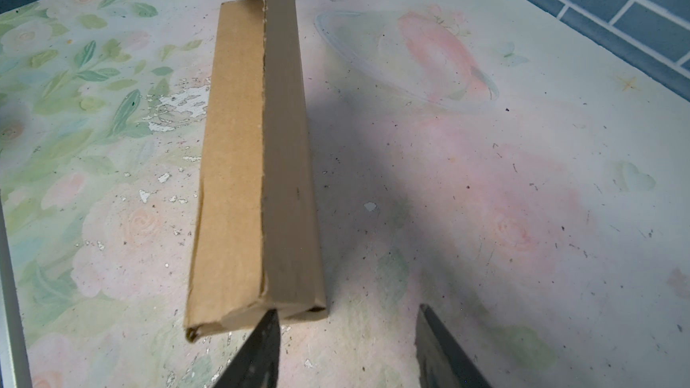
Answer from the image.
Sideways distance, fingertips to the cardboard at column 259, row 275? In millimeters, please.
The left-right offset of the cardboard at column 259, row 275 with respect to the end effector is 29 mm to the left.
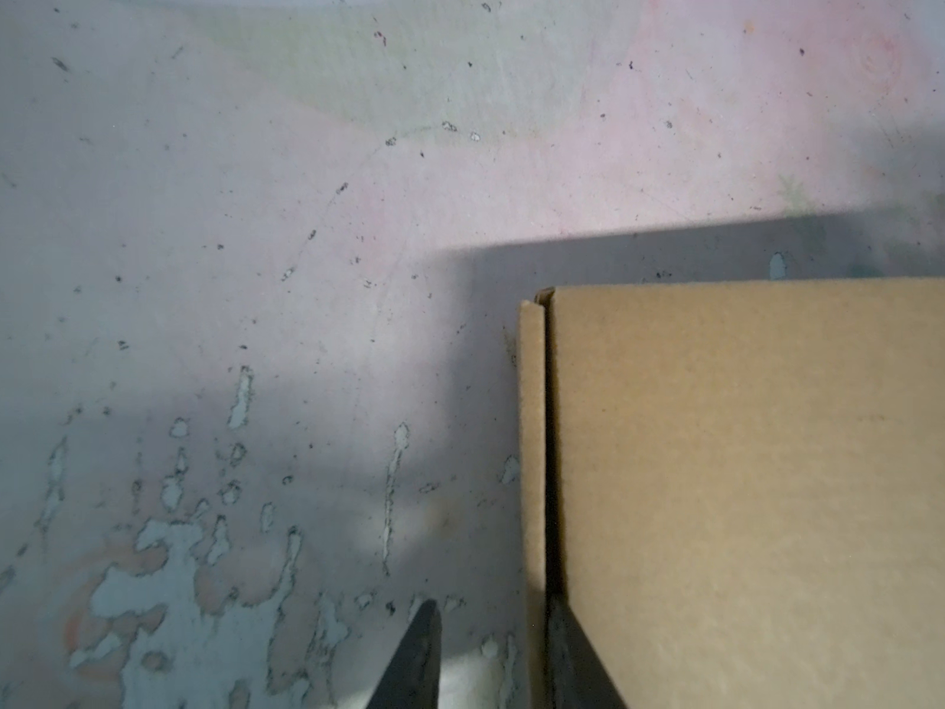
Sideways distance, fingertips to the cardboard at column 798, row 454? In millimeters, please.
The left-right offset of the cardboard at column 798, row 454 with respect to the end effector is 91 mm to the right.
